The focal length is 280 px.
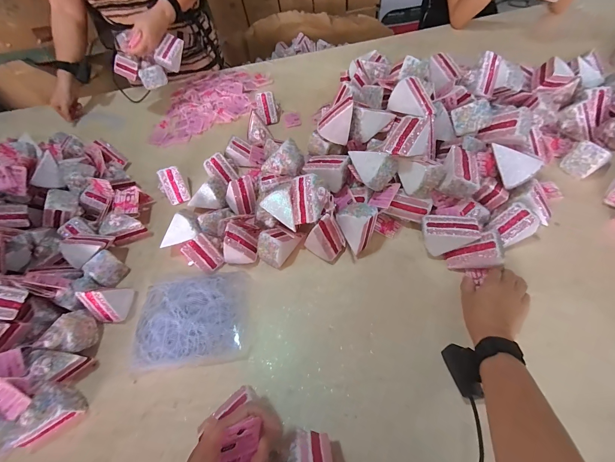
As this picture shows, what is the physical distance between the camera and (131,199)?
65.9 centimetres

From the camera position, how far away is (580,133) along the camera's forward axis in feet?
2.092

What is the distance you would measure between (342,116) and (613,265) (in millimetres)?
539

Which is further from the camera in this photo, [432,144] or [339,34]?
[339,34]

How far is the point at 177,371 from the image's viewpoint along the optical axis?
494 mm

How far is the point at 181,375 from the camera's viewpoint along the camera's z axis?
0.491m

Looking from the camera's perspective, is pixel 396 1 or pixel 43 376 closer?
pixel 43 376

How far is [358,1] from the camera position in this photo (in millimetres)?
1999

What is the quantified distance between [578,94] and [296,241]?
2.498 ft

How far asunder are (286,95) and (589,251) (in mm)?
845

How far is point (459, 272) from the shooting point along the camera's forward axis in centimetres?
51.8

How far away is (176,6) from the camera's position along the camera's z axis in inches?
34.44

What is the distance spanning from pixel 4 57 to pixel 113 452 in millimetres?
2148

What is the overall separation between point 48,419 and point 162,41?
930 millimetres

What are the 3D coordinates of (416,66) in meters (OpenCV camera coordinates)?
(0.247, -0.372, 0.636)

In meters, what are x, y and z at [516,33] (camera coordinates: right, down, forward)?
(0.709, -0.670, 0.954)

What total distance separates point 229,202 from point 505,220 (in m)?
0.562

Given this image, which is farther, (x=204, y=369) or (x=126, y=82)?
(x=126, y=82)

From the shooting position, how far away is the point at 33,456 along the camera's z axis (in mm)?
476

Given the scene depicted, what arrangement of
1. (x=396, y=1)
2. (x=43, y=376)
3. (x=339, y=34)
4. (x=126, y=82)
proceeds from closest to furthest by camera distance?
(x=43, y=376), (x=126, y=82), (x=339, y=34), (x=396, y=1)

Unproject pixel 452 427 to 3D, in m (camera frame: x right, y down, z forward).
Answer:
(0.208, 0.282, 0.404)

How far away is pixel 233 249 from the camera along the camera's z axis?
54.0 cm

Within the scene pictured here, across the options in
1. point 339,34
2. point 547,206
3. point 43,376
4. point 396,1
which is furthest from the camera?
point 396,1
